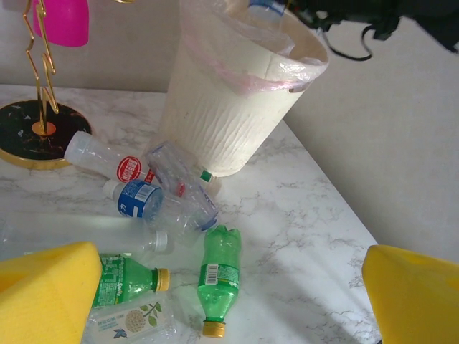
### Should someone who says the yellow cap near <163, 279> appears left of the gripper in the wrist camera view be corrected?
no

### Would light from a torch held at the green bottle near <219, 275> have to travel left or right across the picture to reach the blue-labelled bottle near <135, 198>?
left

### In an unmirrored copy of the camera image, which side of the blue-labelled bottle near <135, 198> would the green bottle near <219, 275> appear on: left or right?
right

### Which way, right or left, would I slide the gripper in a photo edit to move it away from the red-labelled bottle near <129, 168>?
right

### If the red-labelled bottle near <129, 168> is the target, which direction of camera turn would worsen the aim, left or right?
right

